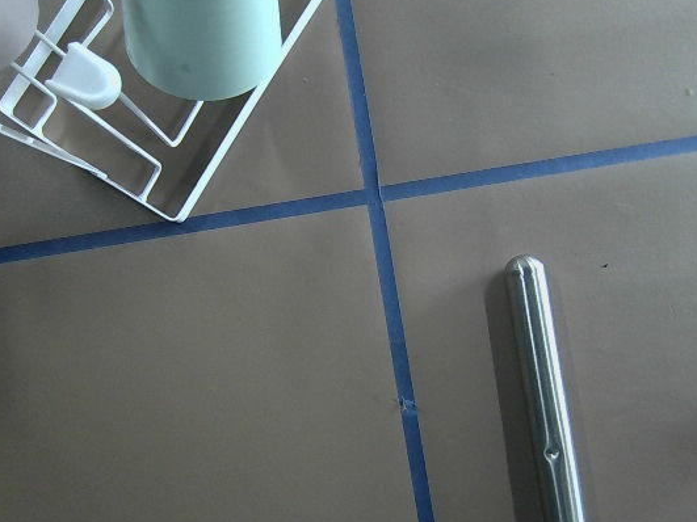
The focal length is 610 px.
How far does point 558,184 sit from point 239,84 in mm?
210

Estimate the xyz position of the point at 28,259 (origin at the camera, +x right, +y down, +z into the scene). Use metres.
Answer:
(-0.202, -0.001, 0.383)

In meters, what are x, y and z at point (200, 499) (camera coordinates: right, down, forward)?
(-0.093, 0.150, 0.379)

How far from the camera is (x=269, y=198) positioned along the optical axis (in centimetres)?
38.5

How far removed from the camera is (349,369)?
0.382 metres

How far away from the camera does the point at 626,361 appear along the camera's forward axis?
1.255ft

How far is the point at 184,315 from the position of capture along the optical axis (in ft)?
1.255

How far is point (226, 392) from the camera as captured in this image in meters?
0.381

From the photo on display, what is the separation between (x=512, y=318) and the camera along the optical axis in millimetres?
376

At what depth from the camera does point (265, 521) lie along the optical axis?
0.378 metres

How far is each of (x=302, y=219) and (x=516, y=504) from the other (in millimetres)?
223

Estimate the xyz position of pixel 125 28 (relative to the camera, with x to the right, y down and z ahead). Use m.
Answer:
(-0.103, -0.107, 0.283)

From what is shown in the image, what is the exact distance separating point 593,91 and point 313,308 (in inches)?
8.80

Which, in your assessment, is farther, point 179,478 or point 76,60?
point 179,478

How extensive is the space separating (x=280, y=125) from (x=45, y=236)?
0.164m

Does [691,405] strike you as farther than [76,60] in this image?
Yes

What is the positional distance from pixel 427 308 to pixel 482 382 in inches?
2.27

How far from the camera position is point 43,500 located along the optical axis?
14.88 inches

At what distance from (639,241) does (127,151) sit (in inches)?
12.84

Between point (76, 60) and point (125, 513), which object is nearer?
point (76, 60)

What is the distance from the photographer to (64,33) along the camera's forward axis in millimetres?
384
